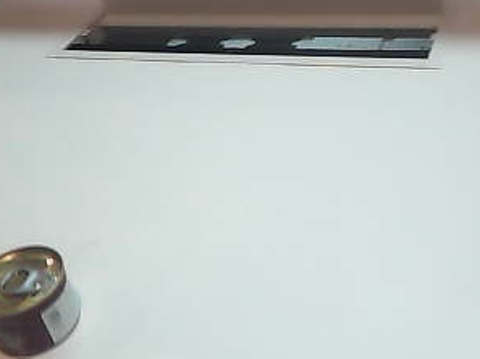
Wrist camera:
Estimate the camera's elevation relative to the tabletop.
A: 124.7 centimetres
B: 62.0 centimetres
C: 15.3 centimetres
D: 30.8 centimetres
D
